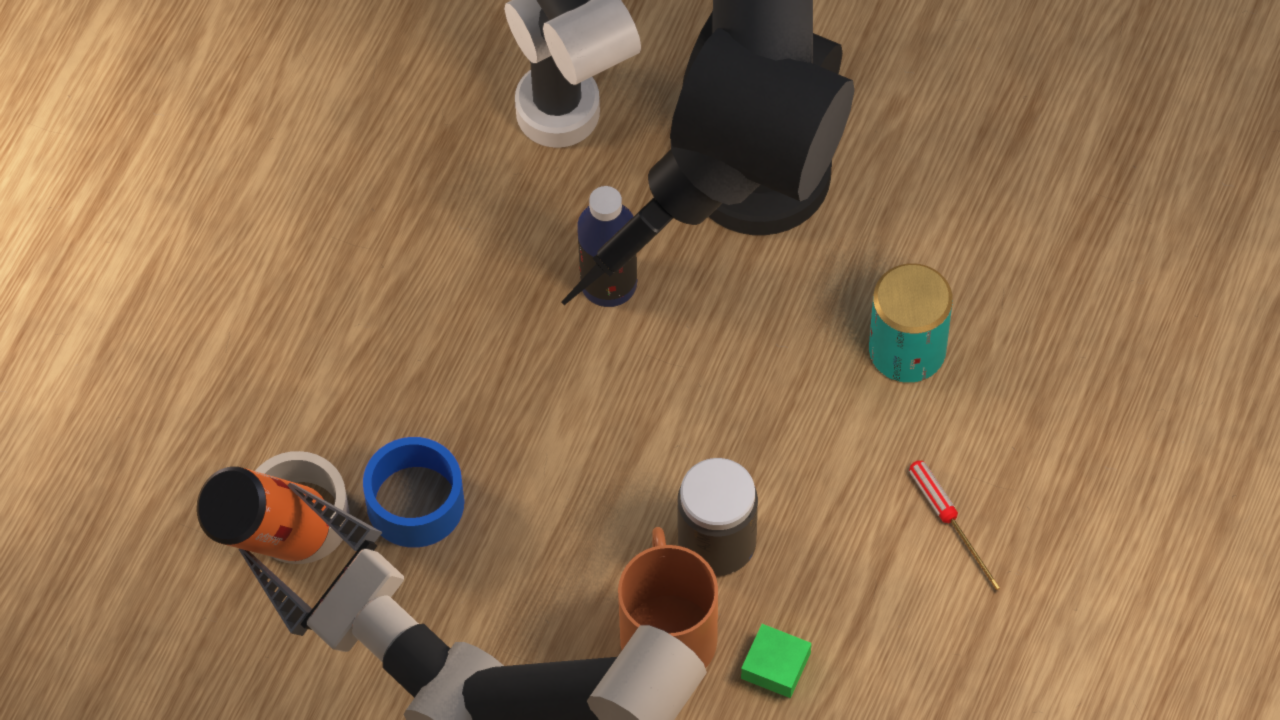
### Give me the direct distance from the bottle seen at (593, 236) to the jar seen at (718, 514). [metres] Format: JSON
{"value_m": 0.3}

### How far is the spot at pixel (934, 345) located from the can seen at (259, 514) in metres? Format: JSON
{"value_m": 0.7}

### How far does the spot at pixel (532, 29) sit from the spot at pixel (689, 487) in metres? Format: JSON
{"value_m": 0.5}

### Judging from the image, how far is the screwdriver seen at (942, 505) from the spot at pixel (810, 149) in metres? Format: JSON
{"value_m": 0.6}

### What's the distance from my viewpoint to the bottle seen at (593, 236) in metres? Format: JSON
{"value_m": 3.6}

### Please tell me the depth of the spot at pixel (892, 373) as seen from the camera. [metres] Format: JSON
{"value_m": 3.6}

